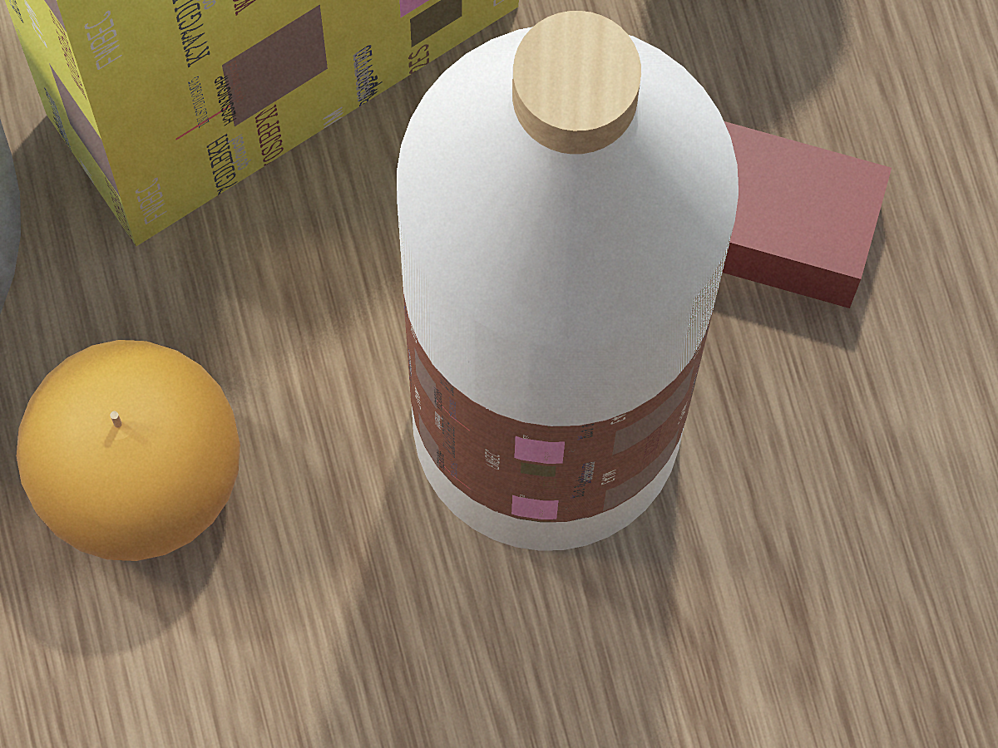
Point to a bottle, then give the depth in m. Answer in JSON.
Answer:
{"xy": [560, 276], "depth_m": 0.785}

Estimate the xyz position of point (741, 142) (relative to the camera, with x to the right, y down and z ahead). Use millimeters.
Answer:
(79, -75, 1032)

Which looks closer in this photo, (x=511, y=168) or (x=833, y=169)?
(x=511, y=168)

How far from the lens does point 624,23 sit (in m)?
1.078

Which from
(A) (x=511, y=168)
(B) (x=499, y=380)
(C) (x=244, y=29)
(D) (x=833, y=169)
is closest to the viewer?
(A) (x=511, y=168)

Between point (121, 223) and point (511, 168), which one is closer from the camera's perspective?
point (511, 168)

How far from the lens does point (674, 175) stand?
2.568ft

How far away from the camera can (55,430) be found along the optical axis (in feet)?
3.198

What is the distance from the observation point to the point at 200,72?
0.957 metres

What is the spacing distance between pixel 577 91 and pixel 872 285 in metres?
0.333

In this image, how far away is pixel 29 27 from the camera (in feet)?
3.128

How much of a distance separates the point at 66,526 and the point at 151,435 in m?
0.041

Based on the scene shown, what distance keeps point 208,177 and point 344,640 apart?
158mm

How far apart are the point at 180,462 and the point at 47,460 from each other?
0.135 ft

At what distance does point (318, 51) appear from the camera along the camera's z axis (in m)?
1.001

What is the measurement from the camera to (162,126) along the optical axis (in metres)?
0.976

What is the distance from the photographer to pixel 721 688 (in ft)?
3.329

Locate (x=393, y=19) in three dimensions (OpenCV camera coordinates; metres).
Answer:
(-0.034, -0.114, 1.017)
